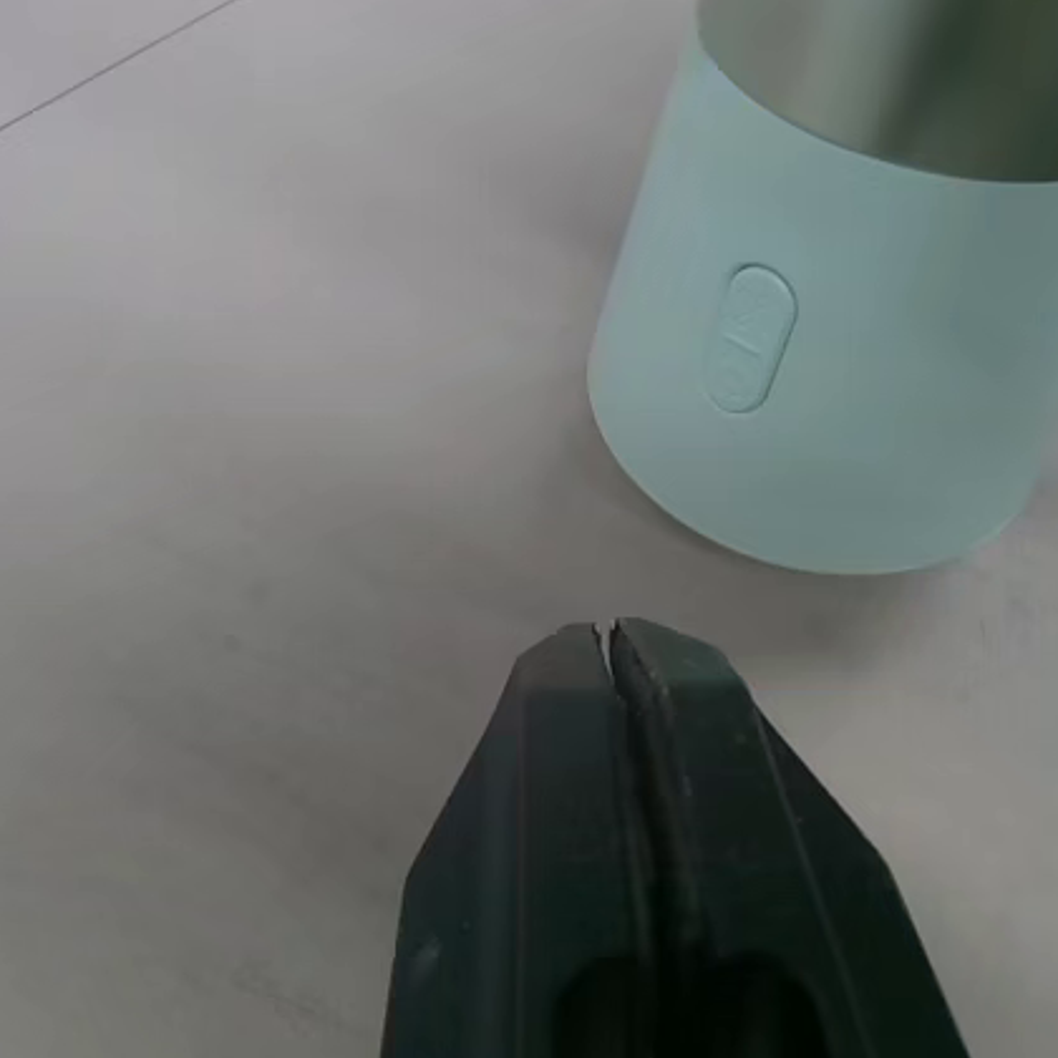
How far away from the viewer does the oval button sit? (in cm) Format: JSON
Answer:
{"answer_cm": 13.8}
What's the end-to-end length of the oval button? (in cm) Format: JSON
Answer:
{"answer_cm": 2.2}
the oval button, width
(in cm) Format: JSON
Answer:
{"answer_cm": 1.0}
